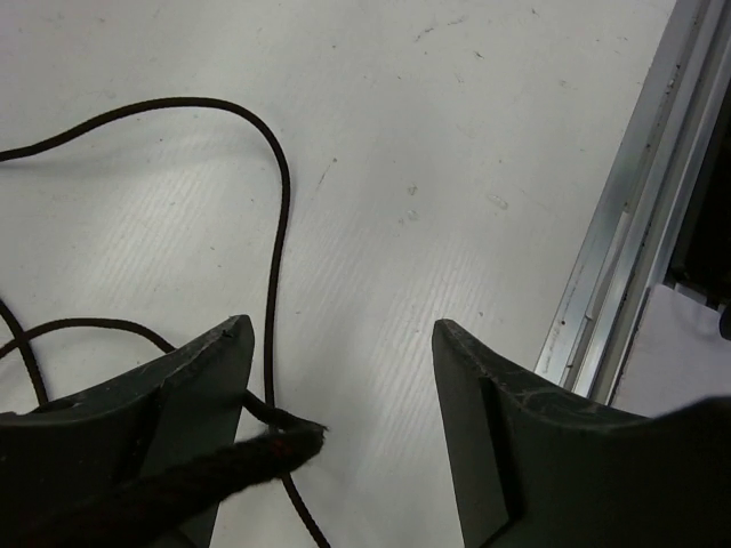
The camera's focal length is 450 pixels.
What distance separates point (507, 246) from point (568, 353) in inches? 2.8 inches
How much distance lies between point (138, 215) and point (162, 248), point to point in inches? 0.9 inches
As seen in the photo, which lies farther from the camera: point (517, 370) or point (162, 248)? Point (162, 248)
